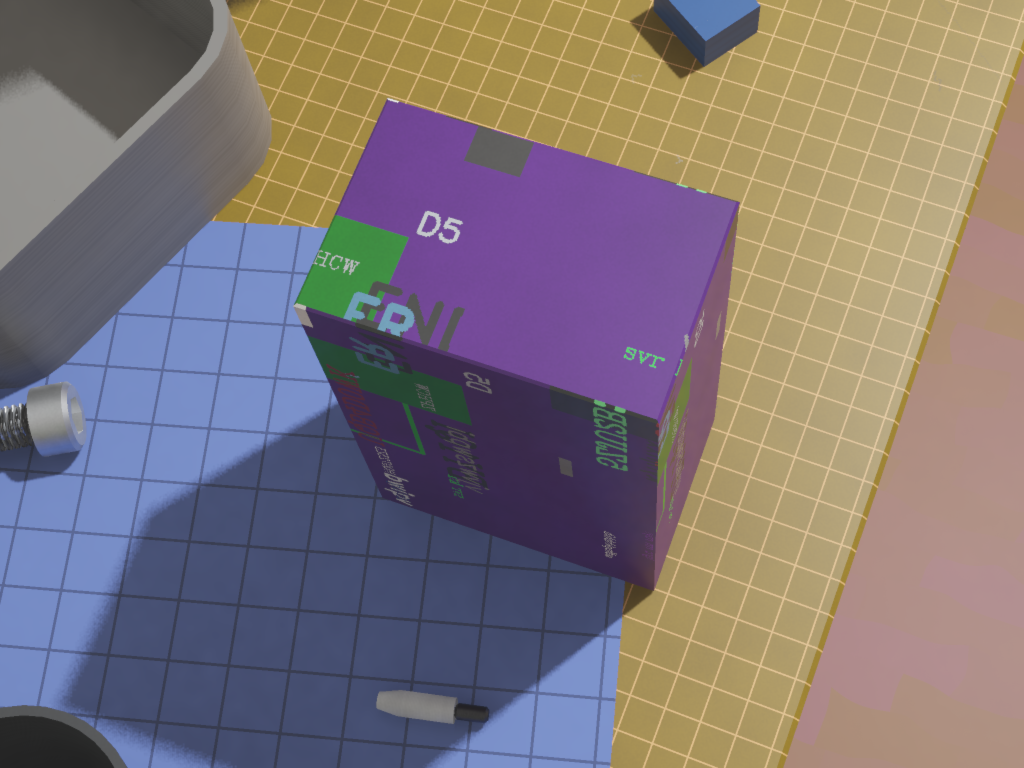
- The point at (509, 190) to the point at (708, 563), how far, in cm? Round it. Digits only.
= 18
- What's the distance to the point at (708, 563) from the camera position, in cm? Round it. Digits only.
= 57
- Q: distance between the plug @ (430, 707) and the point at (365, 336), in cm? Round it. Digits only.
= 16
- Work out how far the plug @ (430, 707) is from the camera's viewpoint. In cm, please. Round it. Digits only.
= 55
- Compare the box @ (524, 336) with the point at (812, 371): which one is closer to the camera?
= box @ (524, 336)
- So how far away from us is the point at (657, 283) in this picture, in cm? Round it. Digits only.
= 43
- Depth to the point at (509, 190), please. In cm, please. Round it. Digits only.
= 44
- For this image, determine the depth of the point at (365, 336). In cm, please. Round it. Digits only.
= 44
